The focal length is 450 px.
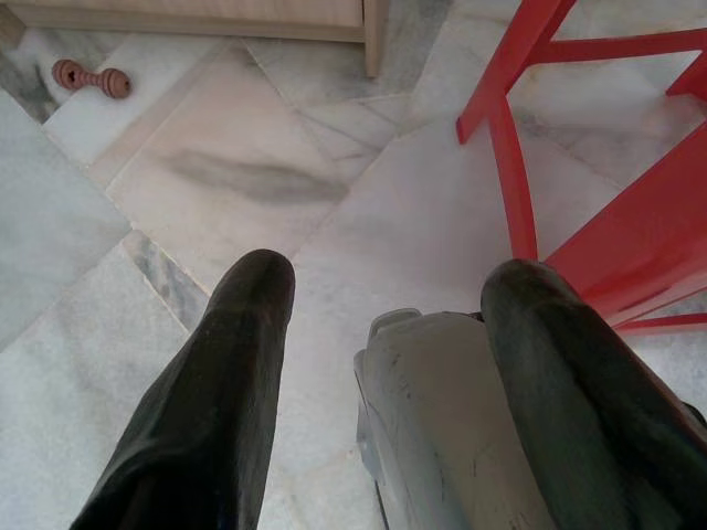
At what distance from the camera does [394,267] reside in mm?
572

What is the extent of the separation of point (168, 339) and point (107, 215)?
0.656 feet

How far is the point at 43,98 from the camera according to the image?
0.67 metres

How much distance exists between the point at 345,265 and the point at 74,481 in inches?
16.20

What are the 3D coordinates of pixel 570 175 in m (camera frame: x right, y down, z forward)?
(0.287, -0.118, 0.593)

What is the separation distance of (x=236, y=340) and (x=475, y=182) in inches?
22.54

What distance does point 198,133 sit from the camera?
2.109 ft

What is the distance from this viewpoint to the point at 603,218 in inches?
12.29

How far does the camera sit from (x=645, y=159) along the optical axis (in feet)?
1.95

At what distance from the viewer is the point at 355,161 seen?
2.017ft

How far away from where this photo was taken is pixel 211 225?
604 mm

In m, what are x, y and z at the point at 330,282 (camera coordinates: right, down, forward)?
(-0.030, 0.023, 0.572)

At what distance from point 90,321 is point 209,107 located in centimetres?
33.8

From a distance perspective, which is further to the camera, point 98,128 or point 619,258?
point 98,128

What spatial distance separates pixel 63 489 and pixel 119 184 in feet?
1.28

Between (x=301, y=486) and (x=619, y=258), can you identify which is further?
(x=301, y=486)

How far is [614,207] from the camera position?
30.1 cm

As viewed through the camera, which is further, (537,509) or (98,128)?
(98,128)

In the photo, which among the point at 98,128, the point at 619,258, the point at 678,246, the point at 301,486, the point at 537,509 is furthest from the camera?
the point at 98,128

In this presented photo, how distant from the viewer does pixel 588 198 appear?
583 mm

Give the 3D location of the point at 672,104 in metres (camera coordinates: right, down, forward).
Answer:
(0.440, -0.221, 0.614)

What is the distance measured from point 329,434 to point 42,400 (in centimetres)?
36.2

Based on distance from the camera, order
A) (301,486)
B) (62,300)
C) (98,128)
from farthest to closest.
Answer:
(98,128) > (62,300) > (301,486)
